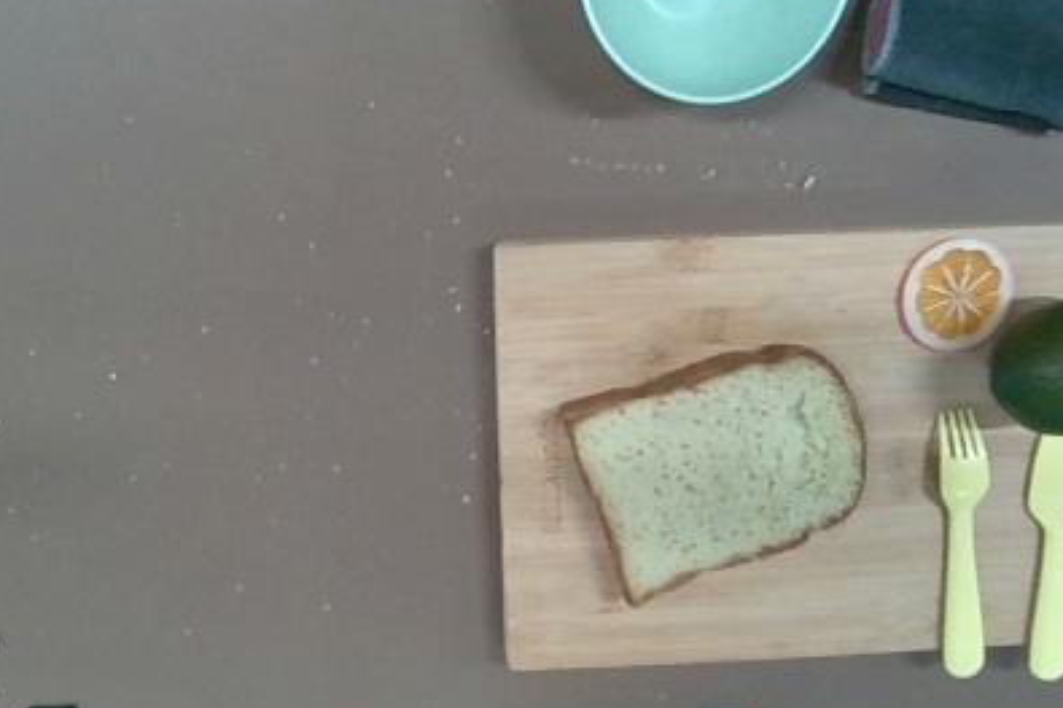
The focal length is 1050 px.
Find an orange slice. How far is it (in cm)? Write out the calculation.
Pixel: (959, 289)
Edges: (900, 294), (1013, 294)
Span in pixels = 1013 - 900 = 113 px
Real span: about 5.7 cm
Distance = focal length * real span / span in pixels = 1050 * 5.7 / 113 = 53.0 cm
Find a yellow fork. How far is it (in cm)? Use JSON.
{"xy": [964, 475], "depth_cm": 53.8}
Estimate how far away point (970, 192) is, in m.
0.523
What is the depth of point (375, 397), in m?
0.545
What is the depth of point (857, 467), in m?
0.529
